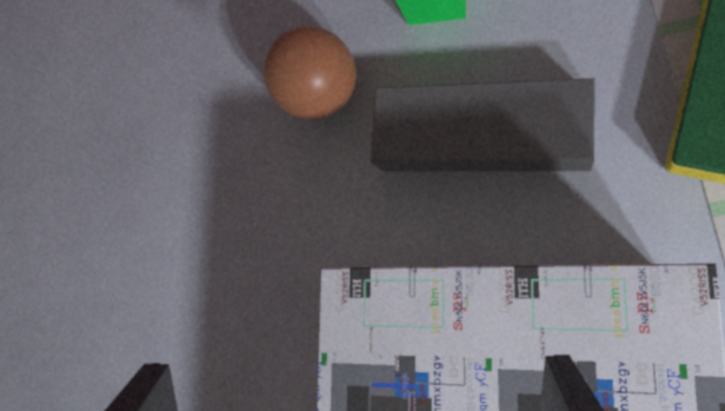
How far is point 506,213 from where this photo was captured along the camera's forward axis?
302 millimetres

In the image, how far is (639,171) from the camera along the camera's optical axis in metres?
0.280

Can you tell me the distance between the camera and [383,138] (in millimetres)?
307

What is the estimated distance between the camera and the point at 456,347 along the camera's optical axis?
205 millimetres

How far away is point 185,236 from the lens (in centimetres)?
37.8

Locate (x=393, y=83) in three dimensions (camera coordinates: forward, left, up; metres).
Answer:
(0.341, -0.021, 0.080)

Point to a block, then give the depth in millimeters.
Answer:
[485, 127], 287 millimeters

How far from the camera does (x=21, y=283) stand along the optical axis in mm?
421

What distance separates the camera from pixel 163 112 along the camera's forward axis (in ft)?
1.319

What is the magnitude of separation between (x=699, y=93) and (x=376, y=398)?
8.68 inches

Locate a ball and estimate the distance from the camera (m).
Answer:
[310, 72], 0.303 m

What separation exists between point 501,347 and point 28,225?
1.268ft

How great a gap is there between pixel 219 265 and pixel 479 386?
220 millimetres

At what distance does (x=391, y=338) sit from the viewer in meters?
0.214

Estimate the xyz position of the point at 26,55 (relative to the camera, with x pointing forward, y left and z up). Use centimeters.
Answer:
(45.9, 27.3, 12.3)

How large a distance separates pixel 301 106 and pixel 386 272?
13.8 centimetres
